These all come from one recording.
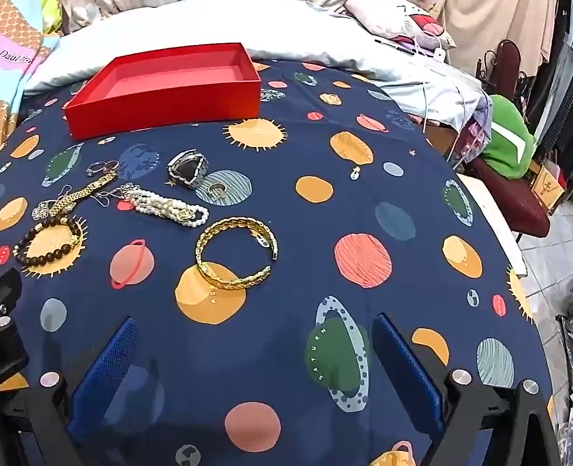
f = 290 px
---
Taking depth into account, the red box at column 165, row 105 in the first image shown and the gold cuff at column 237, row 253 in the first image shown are 20.4 cm apart.
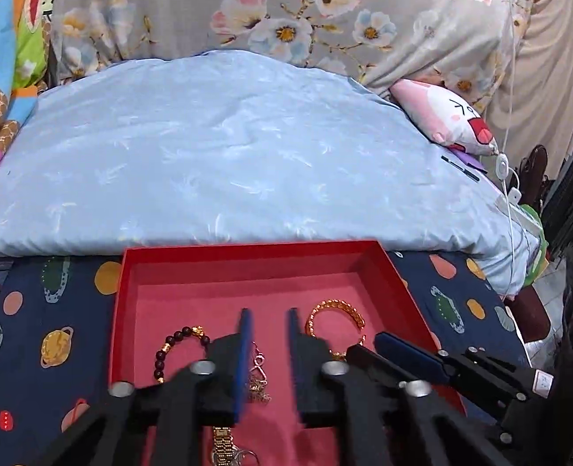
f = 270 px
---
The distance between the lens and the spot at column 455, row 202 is 45.1 cm.
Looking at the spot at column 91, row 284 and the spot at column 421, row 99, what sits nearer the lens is the spot at column 91, row 284.
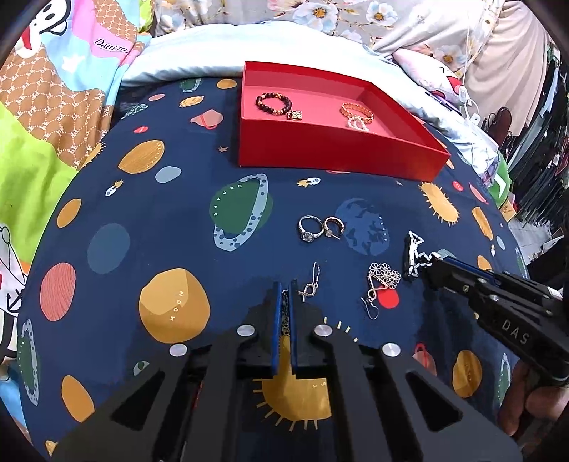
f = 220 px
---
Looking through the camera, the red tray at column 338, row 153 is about 18.7 cm away.
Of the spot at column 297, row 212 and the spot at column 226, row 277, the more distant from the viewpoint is the spot at column 297, row 212.
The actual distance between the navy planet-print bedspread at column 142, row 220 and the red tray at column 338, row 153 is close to 17.6 cm.
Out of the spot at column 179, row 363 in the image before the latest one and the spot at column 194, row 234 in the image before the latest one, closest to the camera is the spot at column 179, row 363 in the image before the latest one.
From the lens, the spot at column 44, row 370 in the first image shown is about 12.0 cm away.
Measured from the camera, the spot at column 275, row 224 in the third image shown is 16.1 cm away.
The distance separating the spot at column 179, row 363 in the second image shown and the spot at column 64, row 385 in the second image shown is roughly 10.5 cm.
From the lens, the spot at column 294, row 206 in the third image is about 17.2 cm away.
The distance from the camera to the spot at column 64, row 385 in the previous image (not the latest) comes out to 13.4 cm.
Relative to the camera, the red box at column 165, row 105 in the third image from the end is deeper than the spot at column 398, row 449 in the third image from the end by 15.6 cm.
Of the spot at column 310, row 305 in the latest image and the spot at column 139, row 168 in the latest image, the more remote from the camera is the spot at column 139, row 168 in the latest image.
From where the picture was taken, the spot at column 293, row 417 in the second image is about 17.1 cm away.
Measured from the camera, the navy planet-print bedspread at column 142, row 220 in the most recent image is 14.2 cm away.
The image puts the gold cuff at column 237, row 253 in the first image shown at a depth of 20.5 cm.
